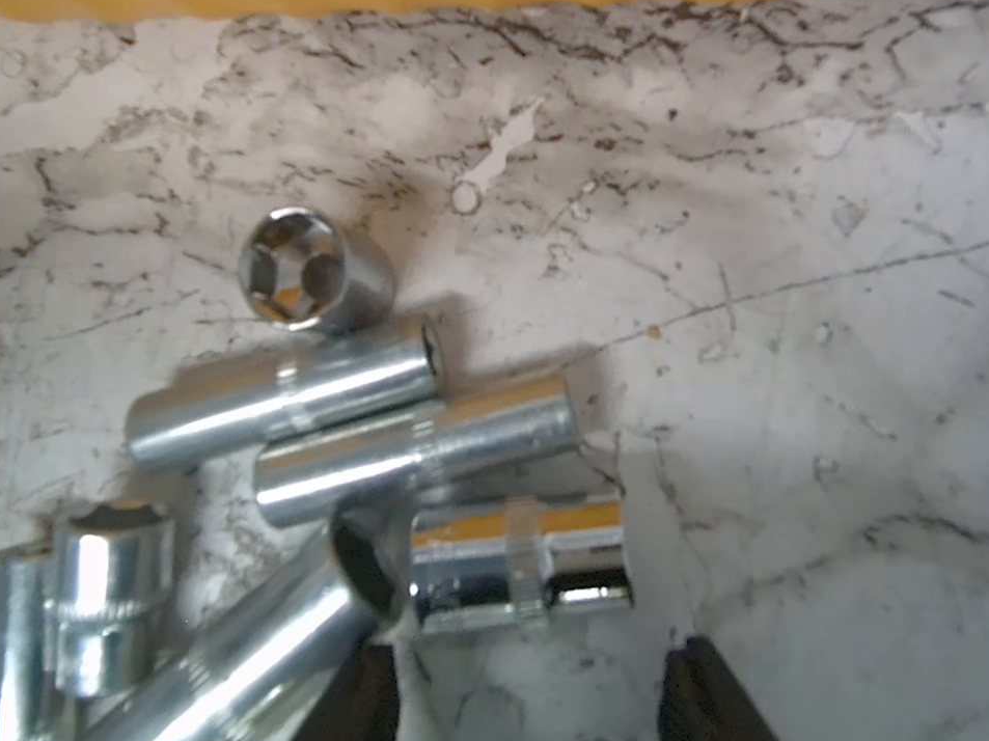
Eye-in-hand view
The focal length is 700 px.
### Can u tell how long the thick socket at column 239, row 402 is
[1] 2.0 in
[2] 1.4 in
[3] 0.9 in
1

